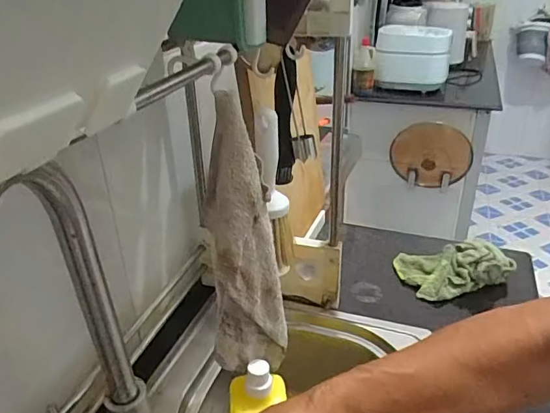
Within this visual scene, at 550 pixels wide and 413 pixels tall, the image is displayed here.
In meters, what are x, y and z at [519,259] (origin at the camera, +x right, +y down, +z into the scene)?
(0.474, 0.103, 0.911)

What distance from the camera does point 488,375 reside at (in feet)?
1.110

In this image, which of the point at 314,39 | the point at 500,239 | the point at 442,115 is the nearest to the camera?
the point at 314,39

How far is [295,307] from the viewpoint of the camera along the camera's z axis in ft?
2.565

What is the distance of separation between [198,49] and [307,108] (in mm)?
622

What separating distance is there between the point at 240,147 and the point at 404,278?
502 millimetres

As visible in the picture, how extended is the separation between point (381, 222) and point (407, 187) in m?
0.191

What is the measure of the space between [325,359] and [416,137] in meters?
1.273

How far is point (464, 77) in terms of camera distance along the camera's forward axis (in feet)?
7.302

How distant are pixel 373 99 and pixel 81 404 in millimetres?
1683

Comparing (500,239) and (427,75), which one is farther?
(500,239)

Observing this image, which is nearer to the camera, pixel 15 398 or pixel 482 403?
pixel 482 403

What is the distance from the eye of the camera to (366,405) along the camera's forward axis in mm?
326

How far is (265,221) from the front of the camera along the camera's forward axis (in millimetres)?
520

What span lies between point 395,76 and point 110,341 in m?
1.763

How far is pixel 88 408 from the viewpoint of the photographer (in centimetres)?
51.9

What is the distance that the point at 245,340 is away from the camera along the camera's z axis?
57.0 centimetres

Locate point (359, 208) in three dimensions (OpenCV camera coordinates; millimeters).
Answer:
(375, 7, 2084)

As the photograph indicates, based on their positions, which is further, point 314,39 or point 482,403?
point 314,39

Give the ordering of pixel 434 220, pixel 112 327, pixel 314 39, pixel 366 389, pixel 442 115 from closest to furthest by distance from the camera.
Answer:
1. pixel 366 389
2. pixel 112 327
3. pixel 314 39
4. pixel 442 115
5. pixel 434 220

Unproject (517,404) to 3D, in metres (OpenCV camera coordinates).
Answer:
(0.178, 0.146, 0.347)

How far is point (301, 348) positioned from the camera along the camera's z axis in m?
0.896

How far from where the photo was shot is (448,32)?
6.467 feet
